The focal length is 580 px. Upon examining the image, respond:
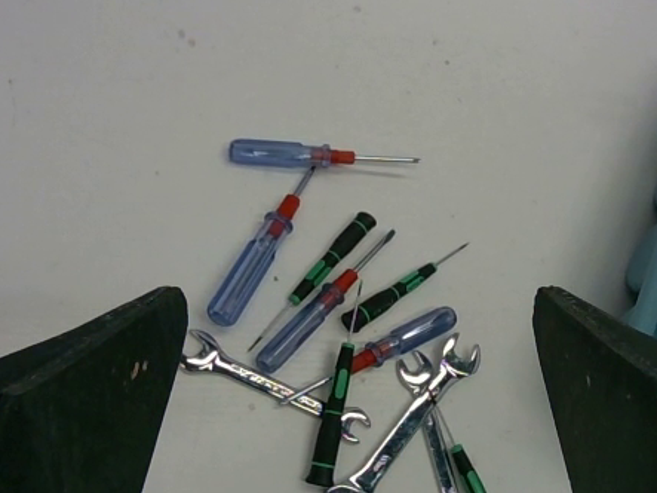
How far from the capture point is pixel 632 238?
581 mm

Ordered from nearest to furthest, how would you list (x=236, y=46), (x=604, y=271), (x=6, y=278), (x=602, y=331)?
(x=602, y=331), (x=6, y=278), (x=236, y=46), (x=604, y=271)

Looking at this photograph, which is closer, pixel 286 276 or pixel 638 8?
pixel 286 276

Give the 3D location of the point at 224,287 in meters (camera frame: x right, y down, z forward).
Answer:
(-0.072, 0.029, 0.418)

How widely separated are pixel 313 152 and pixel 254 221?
78mm

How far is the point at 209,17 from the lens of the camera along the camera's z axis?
1.704 ft

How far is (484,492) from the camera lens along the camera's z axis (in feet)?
1.368

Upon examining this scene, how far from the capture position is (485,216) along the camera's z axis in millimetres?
531

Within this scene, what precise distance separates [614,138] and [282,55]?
0.387 m

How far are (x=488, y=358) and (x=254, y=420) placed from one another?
0.654 ft

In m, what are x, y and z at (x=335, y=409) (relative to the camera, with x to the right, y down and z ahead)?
(0.006, 0.112, 0.405)

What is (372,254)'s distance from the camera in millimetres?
476

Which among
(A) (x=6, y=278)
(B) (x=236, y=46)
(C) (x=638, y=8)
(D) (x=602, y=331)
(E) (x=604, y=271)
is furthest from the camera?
(C) (x=638, y=8)

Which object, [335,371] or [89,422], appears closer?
[89,422]

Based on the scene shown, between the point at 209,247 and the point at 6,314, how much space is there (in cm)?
13.5

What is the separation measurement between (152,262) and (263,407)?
0.129 metres

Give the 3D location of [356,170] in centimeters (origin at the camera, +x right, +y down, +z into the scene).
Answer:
(2.5, -6.7, 50.6)

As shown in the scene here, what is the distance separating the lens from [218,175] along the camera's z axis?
0.463 metres

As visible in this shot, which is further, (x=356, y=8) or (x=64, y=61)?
(x=356, y=8)

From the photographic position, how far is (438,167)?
1.758ft

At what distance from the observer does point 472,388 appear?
18.17 inches

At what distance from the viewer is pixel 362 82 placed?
1.791 feet

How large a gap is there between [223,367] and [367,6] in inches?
15.40
